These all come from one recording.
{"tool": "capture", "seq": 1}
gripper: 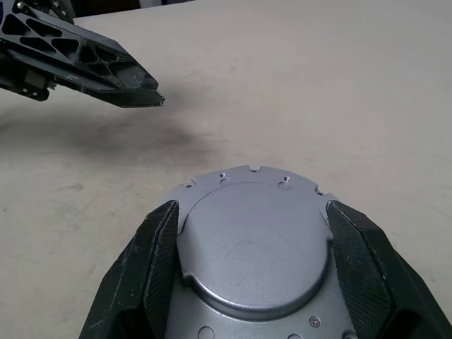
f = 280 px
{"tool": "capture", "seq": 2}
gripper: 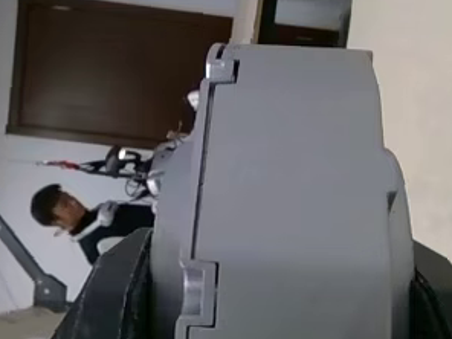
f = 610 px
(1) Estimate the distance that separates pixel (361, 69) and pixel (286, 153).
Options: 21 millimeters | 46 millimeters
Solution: 21 millimeters
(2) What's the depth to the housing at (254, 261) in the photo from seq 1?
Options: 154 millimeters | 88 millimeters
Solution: 88 millimeters
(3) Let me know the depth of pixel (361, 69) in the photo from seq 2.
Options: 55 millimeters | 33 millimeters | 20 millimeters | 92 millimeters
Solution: 92 millimeters
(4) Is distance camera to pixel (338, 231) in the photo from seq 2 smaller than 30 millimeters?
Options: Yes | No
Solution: No
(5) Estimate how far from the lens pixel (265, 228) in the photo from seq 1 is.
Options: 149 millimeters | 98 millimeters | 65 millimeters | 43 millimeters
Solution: 98 millimeters
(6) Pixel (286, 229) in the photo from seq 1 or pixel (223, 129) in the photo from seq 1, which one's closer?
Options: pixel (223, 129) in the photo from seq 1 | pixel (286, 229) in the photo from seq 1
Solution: pixel (286, 229) in the photo from seq 1
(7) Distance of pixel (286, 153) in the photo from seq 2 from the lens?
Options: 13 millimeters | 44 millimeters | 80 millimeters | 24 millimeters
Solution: 80 millimeters
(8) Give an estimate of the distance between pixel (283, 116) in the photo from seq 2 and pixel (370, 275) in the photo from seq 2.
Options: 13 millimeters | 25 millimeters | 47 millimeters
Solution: 25 millimeters
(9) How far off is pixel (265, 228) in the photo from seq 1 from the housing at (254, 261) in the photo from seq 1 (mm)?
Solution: 14 millimeters
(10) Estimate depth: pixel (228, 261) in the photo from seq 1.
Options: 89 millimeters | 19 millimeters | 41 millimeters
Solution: 89 millimeters
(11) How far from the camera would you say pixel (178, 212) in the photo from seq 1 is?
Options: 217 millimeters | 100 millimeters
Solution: 100 millimeters
